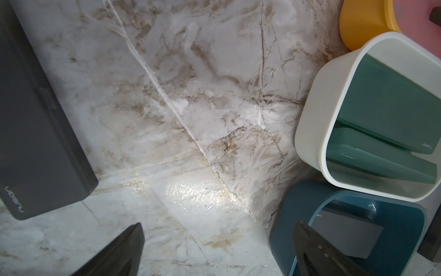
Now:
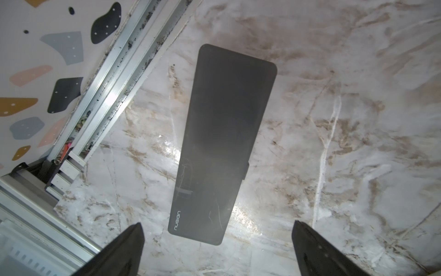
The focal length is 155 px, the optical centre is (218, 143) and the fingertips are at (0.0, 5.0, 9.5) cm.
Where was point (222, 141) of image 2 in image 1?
out of view
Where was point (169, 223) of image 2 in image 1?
[10, 208]
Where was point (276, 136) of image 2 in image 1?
[68, 51]
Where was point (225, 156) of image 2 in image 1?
out of view
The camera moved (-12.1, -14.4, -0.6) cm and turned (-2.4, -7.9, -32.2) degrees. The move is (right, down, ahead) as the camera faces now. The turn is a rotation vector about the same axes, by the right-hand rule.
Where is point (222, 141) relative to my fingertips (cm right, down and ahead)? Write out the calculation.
In image 1: out of view, so can't triangulate
Depth by eye: about 14.8 cm
Right of the camera = (x - centre x) * depth / focal length = (222 - 218) * 14.8 / 155 = 0.4 cm
Down from the camera = (y - centre y) * depth / focal length = (141 - 143) * 14.8 / 155 = -0.2 cm
Offset = (right, down, depth) - fingertips = (0.4, -0.2, 14.8) - (0.0, 5.0, 9.5) = (0.4, -5.2, 5.3) cm
Between the fingers? no
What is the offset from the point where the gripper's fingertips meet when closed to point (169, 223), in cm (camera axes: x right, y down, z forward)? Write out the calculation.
In image 1: (10, 208)
Lens distortion: small
With the camera's turn undone = (10, 208) rotated by (2.4, 7.9, 32.2) degrees = (60, 95)
Parallax in y = 95 - 223 = -128 px
Pixels from centre = 95 - 143 = -48 px
Depth = (focal length * move down - pixels from centre * move ahead) / parallax = (155 * (-14.4) - (-48) * (-0.6)) / (-128) = (-2232 - 28.8) / (-128) = -2260.8 / (-128) = 17.7 cm
Right of the camera: about -5.5 cm
Down from the camera: about 8.5 cm
Offset = (right, down, depth) - fingertips = (-5.5, 8.5, 17.7) - (0.0, 5.0, 9.5) = (-5.5, 3.5, 8.2) cm
Between the fingers? no
